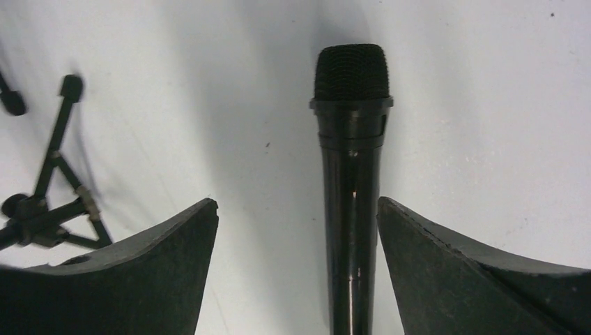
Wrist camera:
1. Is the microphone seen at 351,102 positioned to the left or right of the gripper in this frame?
right
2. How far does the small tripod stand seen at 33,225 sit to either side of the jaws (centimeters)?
left 20.0
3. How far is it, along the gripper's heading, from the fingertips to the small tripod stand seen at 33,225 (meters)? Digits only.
0.028
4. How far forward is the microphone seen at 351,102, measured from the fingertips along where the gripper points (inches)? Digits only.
2.0
